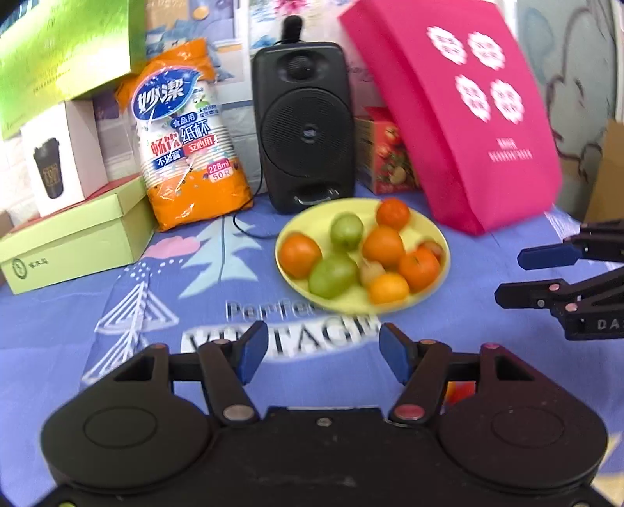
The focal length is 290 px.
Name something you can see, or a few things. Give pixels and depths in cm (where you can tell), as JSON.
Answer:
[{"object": "white cup box", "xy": [59, 156]}, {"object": "black speaker", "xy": [304, 125], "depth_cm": 33.2}, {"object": "red fruit box", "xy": [384, 152], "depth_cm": 39.0}, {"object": "pink bag", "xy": [468, 109], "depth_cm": 31.6}, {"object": "yellow plate", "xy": [429, 230], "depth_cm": 31.7}]

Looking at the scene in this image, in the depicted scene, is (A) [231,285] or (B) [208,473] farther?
(A) [231,285]

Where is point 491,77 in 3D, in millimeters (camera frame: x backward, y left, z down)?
(-339, -269, -285)

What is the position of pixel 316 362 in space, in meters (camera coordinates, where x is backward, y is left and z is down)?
(-0.210, 0.004, 0.080)

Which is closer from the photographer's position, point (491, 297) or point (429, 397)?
point (429, 397)

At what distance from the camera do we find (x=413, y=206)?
0.394 metres

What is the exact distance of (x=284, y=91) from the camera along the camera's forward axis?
307mm

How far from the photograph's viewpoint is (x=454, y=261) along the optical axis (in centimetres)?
29.5

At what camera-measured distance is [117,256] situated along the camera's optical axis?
301 mm

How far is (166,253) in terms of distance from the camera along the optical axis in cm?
33.2

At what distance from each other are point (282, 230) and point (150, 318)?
0.173 meters

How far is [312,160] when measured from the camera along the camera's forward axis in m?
0.356

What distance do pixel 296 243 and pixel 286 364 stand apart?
0.113m

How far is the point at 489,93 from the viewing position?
0.339m

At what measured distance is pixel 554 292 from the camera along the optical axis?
0.120m

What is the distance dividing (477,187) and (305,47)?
10.54 inches

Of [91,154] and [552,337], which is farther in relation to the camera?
[91,154]

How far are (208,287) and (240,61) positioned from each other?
13.57 inches
